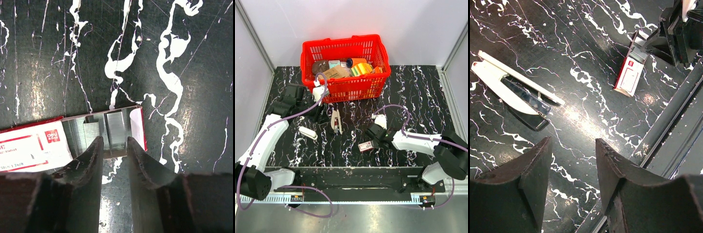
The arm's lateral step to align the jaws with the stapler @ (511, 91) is 0.098 metres left.
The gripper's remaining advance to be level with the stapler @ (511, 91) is 0.139 metres.
